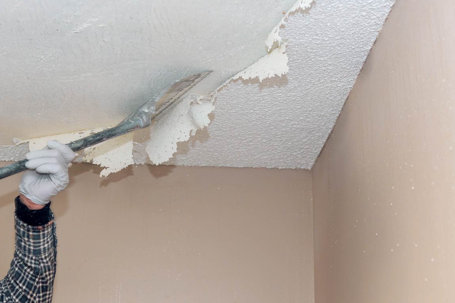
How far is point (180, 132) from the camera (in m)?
1.821
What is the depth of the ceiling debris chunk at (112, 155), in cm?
204.1
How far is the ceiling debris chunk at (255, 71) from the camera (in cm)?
149.9
